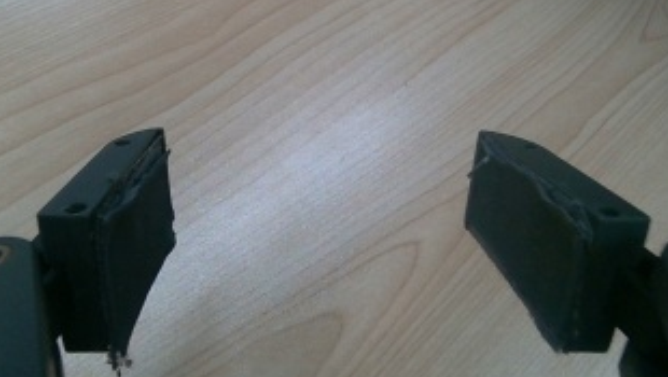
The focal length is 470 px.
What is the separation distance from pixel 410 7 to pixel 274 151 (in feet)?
0.355

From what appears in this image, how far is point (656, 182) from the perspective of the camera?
8.28 inches

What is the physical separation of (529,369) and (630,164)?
0.106m

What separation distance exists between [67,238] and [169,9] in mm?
159

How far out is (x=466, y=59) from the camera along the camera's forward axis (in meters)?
0.221

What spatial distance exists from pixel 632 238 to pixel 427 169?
0.114m

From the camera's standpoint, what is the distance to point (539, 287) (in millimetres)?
91

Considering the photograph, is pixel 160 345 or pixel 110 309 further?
pixel 160 345

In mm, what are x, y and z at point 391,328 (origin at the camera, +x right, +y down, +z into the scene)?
(18, 46, 159)

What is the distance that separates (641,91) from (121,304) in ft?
0.817

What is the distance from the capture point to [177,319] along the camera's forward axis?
0.146 m

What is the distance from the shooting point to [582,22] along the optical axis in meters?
0.249

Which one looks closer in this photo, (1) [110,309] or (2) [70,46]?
(1) [110,309]

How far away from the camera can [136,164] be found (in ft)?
0.285

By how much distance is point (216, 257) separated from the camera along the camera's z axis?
0.156 meters

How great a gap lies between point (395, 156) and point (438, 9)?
0.091 meters

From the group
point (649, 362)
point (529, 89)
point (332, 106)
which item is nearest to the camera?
point (649, 362)

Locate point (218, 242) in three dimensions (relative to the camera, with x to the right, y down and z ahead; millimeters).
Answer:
(-40, 18, 159)

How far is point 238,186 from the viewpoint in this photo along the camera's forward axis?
0.169 m

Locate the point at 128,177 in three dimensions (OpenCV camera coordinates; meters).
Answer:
(-0.038, -0.002, 0.083)

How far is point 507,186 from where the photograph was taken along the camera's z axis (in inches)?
3.86

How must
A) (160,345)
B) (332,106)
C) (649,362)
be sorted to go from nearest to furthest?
1. (649,362)
2. (160,345)
3. (332,106)

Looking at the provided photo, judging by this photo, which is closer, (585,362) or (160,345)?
(160,345)
